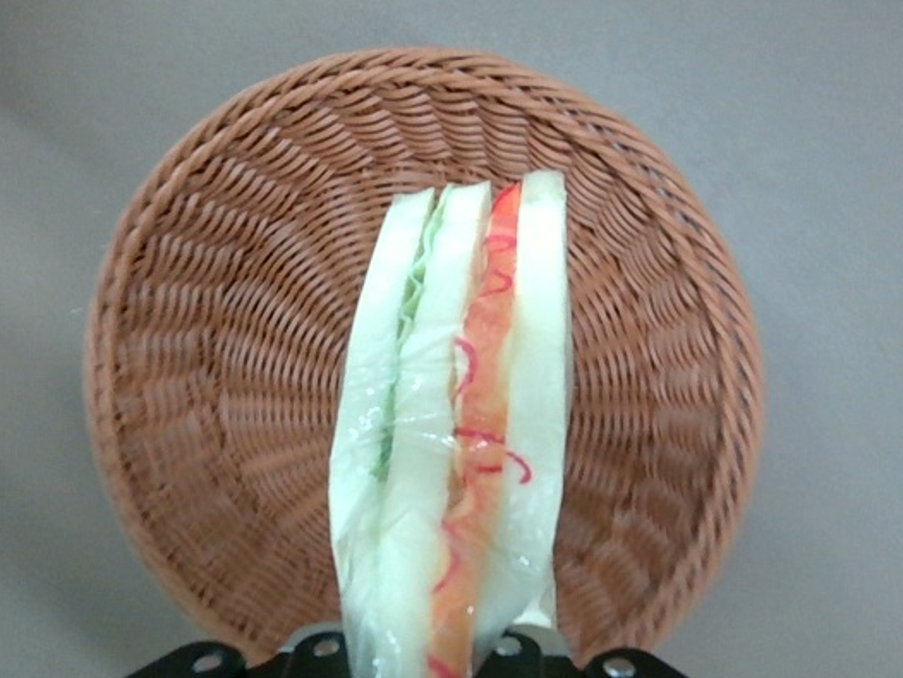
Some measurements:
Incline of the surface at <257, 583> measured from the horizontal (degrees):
56
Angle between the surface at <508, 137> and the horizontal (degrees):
59
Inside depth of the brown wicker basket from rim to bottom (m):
0.048
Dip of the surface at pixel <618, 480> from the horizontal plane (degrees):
4
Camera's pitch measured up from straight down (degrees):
12
